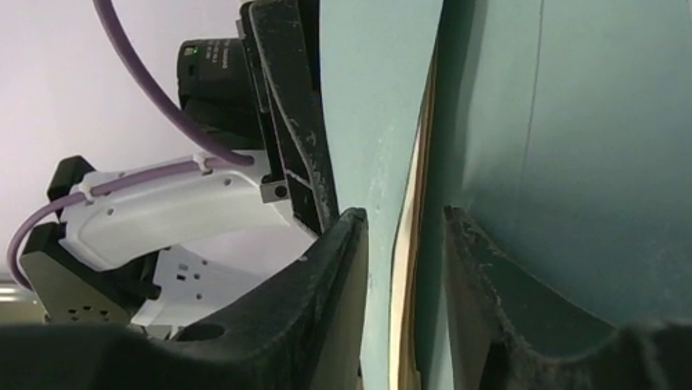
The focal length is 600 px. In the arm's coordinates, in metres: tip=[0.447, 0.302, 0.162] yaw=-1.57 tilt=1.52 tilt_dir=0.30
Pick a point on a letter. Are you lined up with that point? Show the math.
Letter: pixel (410, 289)
Going straight down, the gripper lands at: (418, 217)
Offset right in the image ≈ -0.010 m
Offset up in the image ≈ -0.016 m
Image right, in the arm's axes = (cos(yaw), sin(yaw)) = (cos(-1.57), sin(-1.57)) = (0.001, -1.000)
Image up, in the arm's axes = (-sin(yaw), cos(yaw)) = (1.000, 0.001)
Move = offset right * image right + offset up * image up = -0.010 * (0.001, -1.000) + (-0.016) * (1.000, 0.001) = (-0.016, 0.010) m
Goal = tip + move = (0.447, 0.302) + (-0.016, 0.010) = (0.431, 0.312) m
Distance to move = sqrt((-0.016)^2 + 0.010^2) = 0.019 m
Lined up (within 0.02 m)? 0.019 < 0.02, so yes
